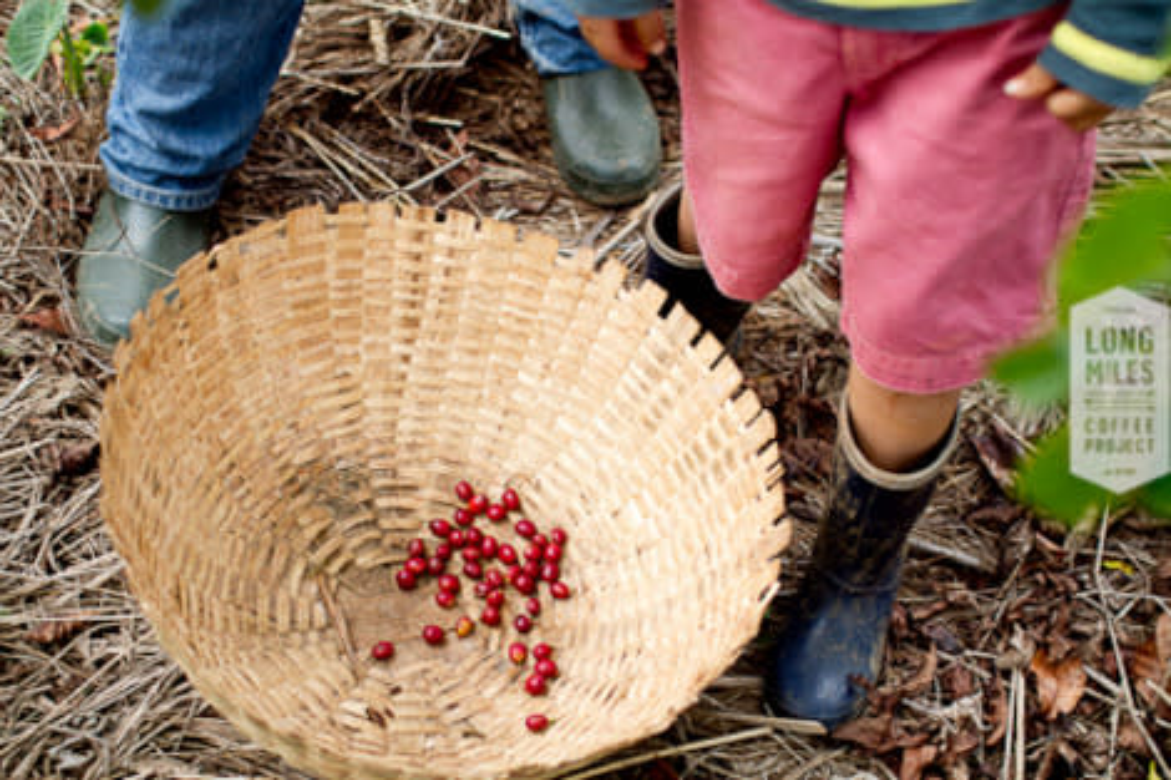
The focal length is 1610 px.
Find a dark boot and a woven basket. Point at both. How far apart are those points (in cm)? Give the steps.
Dark boot: at (848, 586), depth ≈ 104.7 cm
Woven basket: at (377, 449), depth ≈ 113.5 cm
Offset in the image plane ≈ 32.8 cm
Depth offset = 113.5 - 104.7 = 8.8 cm
Straight-line distance = √(offset in the image plane² + depth offset²) = √(32.8² + 8.8²) = 34.0 cm
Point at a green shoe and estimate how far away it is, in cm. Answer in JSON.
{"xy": [133, 260], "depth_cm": 120.3}
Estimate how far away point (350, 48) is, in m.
1.403
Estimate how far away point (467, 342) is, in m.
1.129
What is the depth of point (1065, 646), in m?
1.093
